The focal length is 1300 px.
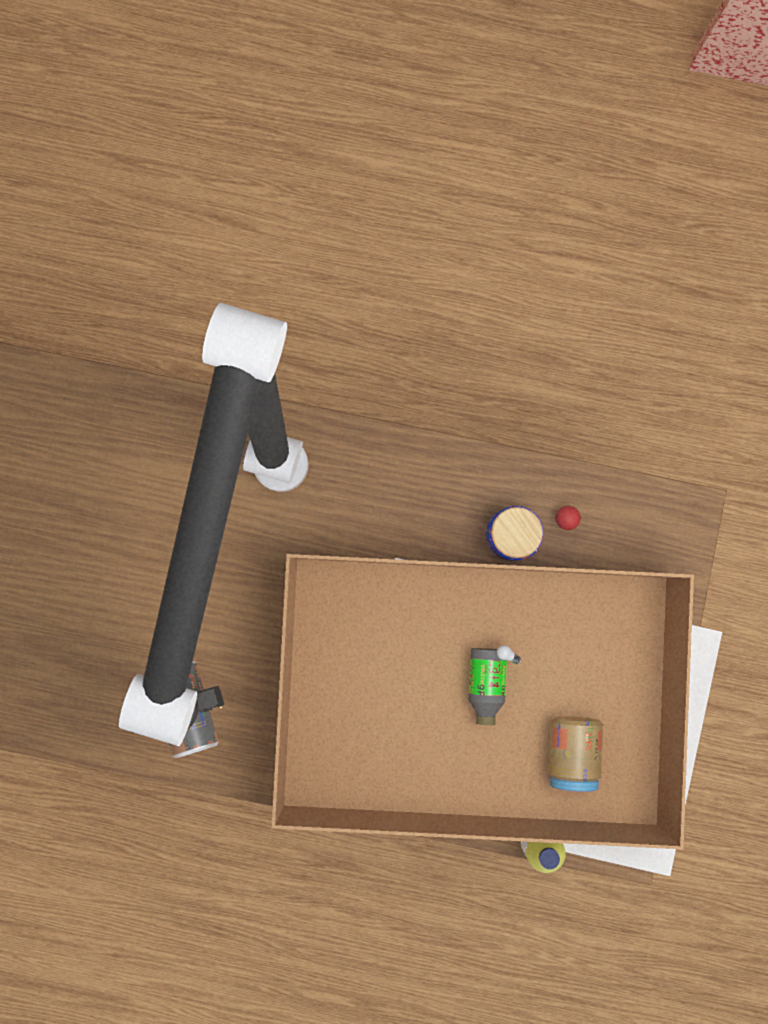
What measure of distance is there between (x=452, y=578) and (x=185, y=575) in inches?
28.56

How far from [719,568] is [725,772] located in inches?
17.97

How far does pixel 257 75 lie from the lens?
3001 mm

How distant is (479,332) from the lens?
2.968m

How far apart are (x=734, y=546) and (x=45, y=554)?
1583mm

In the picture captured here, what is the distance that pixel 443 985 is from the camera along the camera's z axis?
2892mm

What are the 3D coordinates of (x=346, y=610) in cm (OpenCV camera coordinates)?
(-6.0, 15.7, 208.0)

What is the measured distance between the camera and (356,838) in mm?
2909

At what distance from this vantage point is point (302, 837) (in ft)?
9.545

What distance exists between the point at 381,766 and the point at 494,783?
0.181 meters

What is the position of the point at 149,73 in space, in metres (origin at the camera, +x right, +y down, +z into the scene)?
(-0.541, -1.011, 3.001)

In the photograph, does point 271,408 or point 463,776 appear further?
point 463,776

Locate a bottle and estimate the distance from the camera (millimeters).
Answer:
(487, 684), 2016 millimeters

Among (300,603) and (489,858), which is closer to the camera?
(300,603)

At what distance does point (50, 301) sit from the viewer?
9.757ft

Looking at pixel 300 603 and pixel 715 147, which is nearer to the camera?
pixel 300 603

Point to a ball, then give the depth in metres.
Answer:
[568,517], 2.052 metres

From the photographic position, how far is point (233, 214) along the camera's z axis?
2.984 m

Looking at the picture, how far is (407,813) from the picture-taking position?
2049mm
